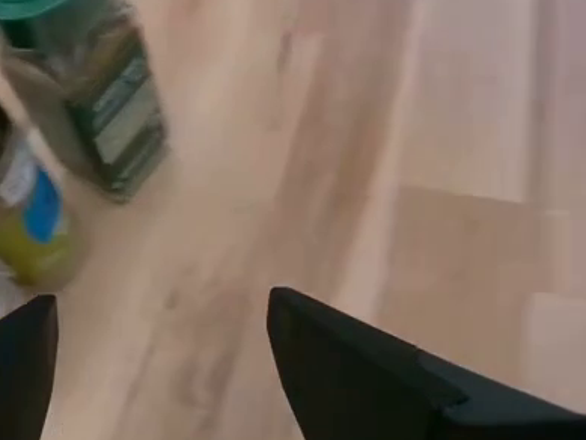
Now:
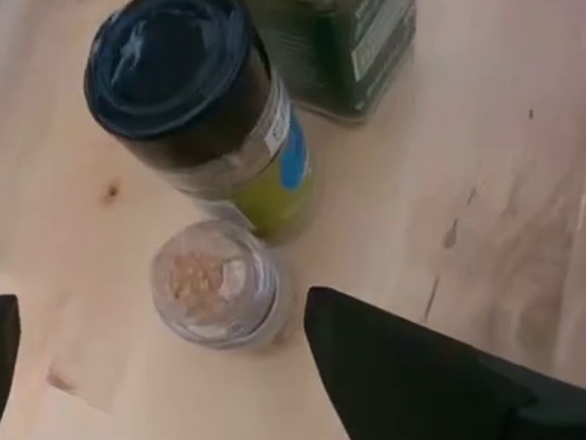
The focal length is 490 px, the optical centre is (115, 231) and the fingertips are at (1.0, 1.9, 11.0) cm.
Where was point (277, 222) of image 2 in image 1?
[38, 273]
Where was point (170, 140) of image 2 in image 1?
out of view
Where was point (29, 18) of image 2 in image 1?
out of view
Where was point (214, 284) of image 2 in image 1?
out of view
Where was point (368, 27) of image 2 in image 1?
[109, 121]
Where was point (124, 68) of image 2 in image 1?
out of view
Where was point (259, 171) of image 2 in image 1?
[0, 218]
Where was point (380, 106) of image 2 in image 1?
[139, 190]
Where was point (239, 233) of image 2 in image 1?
out of view
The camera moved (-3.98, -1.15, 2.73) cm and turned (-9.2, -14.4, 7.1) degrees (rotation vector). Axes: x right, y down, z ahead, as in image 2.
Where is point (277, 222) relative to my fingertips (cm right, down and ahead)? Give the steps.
In image 1: (38, 273)
Lens distortion: small
Corrected for the turn = (38, 273) rotated by (9.2, 14.4, -7.1) degrees = (163, 195)
Parallax in x = 163 - 277 = -114 px
Pixels from centre = 163 - 115 = 48 px
Depth = (focal length * move right - pixels from centre * move ahead) / parallax = (490 * (-3.98) - 48 * 2.73) / (-114) = (-1950.2 - 131.04) / (-114) = -2081.24 / (-114) = 18.3 cm
Right of the camera = (x - centre x) * depth / focal length = (277 - 115) * 18.3 / 490 = 6.1 cm
Down from the camera = (y - centre y) * depth / focal length = (222 - 231) * 18.3 / 490 = -0.3 cm
From the fingertips = (right, down, depth) - fingertips = (6.1, -0.3, 18.3) - (1.0, 1.9, 11.0) = (5.1, -2.2, 7.3) cm
Would closing now pinch that exact spot? no
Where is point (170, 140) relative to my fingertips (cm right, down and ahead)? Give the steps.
In image 1: out of view, so can't triangulate
Estimated depth ≈ 11.8 cm
Right of the camera = (x - centre x) * depth / focal length = (170 - 115) * 11.8 / 490 = 1.3 cm
Down from the camera = (y - centre y) * depth / focal length = (140 - 231) * 11.8 / 490 = -2.2 cm
From the fingertips = (right, down, depth) - fingertips = (1.3, -2.2, 11.8) - (1.0, 1.9, 11.0) = (0.3, -4.1, 0.8) cm
Would closing now pinch that exact spot? no
